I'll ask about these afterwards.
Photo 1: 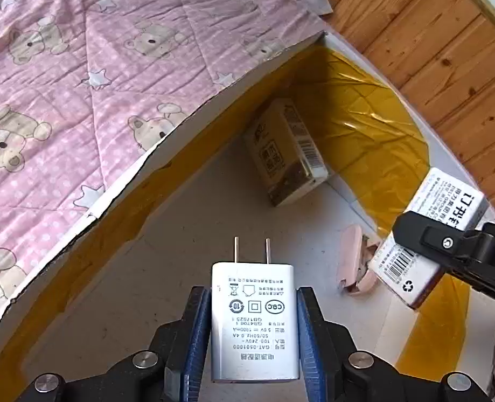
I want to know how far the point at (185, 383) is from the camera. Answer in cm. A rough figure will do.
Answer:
7 cm
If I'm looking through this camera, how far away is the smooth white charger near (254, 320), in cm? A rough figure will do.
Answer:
11 cm
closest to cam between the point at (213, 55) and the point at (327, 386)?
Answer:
the point at (327, 386)
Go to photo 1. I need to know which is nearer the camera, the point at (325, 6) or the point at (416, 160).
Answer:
the point at (416, 160)
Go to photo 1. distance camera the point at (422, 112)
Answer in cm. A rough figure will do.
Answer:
52 cm
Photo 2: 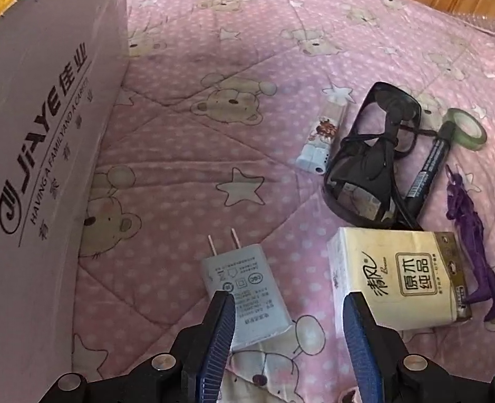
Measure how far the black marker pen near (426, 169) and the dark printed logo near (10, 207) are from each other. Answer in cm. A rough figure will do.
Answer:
24 cm
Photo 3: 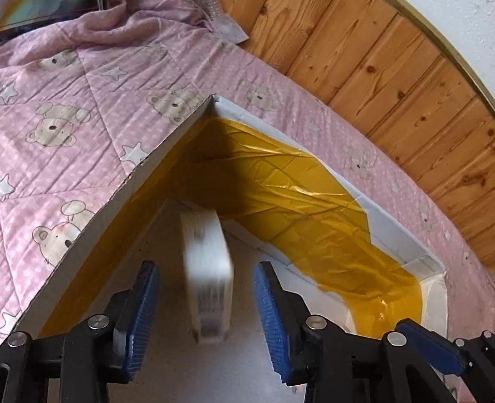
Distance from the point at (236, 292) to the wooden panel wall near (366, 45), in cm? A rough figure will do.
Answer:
40 cm
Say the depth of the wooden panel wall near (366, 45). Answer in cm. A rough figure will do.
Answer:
36 cm
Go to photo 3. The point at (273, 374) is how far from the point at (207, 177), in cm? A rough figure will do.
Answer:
17 cm
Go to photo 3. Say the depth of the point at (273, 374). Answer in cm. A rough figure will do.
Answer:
20 cm
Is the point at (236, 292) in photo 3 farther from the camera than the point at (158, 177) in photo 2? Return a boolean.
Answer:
true
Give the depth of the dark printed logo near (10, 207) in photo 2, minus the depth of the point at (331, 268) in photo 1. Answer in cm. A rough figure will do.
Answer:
-19 cm
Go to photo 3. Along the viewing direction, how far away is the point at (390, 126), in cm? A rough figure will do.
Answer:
44 cm
